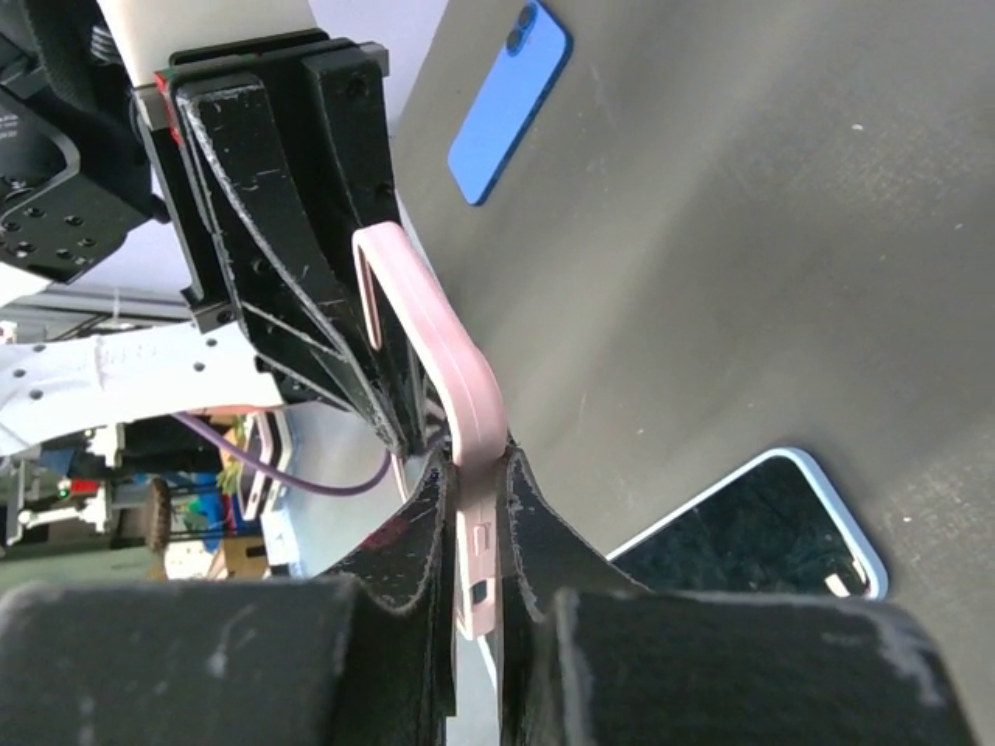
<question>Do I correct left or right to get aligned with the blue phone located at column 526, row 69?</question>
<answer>right</answer>
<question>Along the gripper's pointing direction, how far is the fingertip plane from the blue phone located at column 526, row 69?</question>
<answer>around 37.9 centimetres</answer>
